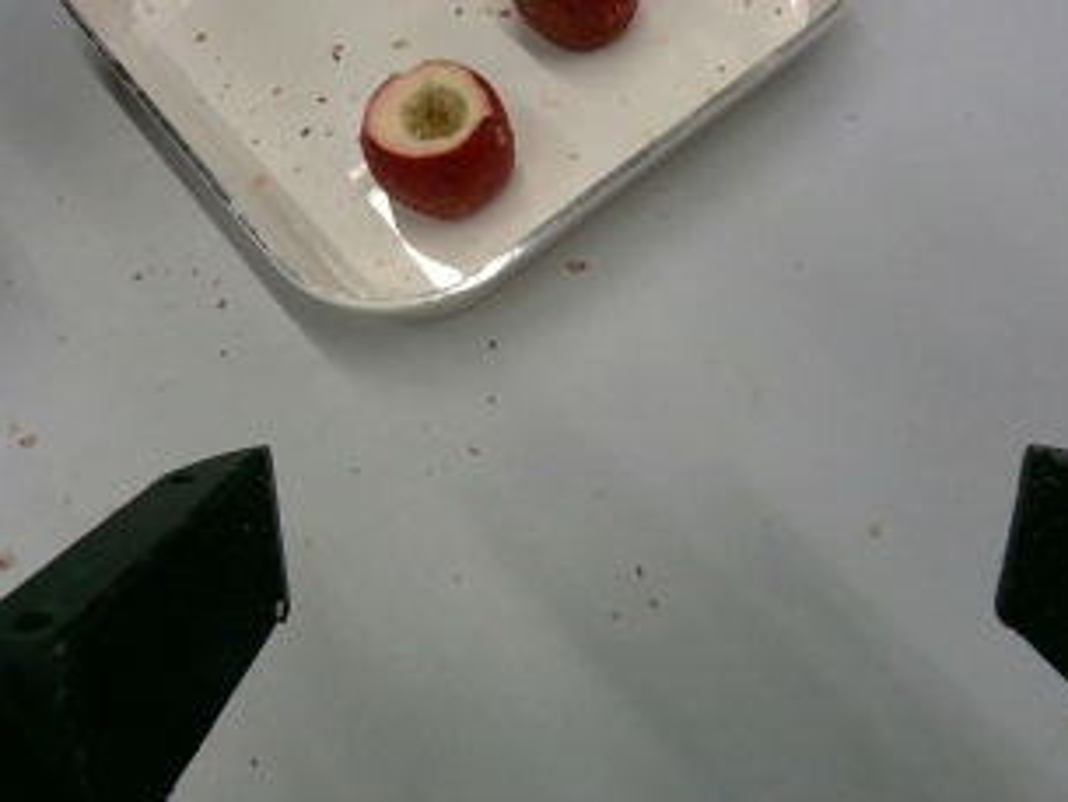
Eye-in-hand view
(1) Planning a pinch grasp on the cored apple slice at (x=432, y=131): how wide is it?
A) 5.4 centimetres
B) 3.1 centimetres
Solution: B
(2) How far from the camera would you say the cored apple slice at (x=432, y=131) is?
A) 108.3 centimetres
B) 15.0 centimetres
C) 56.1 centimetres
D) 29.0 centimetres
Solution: B
